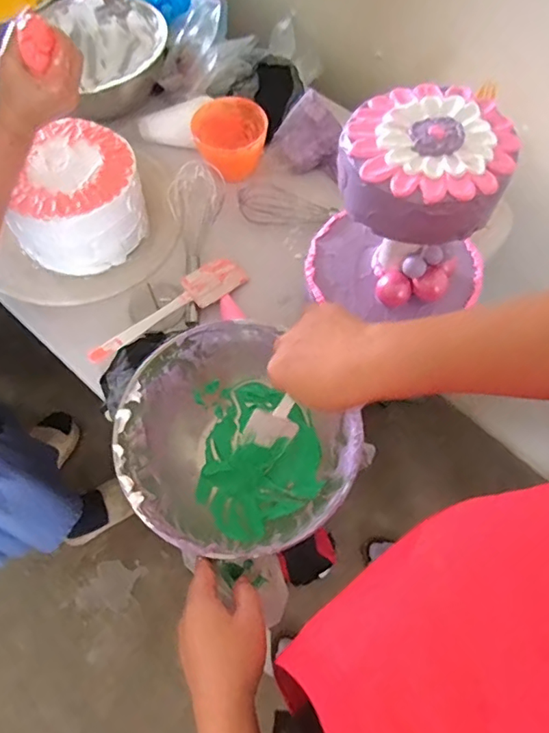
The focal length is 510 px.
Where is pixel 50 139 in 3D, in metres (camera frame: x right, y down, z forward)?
(-0.294, -0.297, 0.669)

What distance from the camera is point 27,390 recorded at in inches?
59.50

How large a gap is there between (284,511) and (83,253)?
1.363 ft

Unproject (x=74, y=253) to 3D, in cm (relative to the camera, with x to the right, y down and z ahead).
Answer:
(-26.0, -14.7, 66.4)

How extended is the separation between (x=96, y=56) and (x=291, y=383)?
826 mm

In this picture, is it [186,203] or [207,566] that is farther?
[186,203]

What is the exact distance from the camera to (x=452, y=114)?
456 millimetres

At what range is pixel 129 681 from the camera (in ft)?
3.809

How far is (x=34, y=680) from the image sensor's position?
116.3cm

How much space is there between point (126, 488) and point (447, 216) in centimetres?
37.7

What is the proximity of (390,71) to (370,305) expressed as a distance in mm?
494

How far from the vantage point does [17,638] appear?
1.181 m

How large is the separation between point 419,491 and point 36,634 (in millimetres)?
976

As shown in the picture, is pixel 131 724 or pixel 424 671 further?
pixel 131 724

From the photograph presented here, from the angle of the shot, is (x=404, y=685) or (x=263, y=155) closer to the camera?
(x=404, y=685)

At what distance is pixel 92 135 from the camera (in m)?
0.677

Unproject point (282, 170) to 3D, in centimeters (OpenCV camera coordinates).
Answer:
(1.2, -29.8, 77.9)

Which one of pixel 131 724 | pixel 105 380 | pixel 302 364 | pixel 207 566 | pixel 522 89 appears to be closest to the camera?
pixel 302 364

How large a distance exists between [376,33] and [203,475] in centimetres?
74.0

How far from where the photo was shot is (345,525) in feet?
4.157

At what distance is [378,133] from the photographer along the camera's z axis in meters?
0.450

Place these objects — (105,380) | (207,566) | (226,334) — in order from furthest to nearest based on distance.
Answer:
(105,380)
(226,334)
(207,566)

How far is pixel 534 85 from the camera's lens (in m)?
0.684
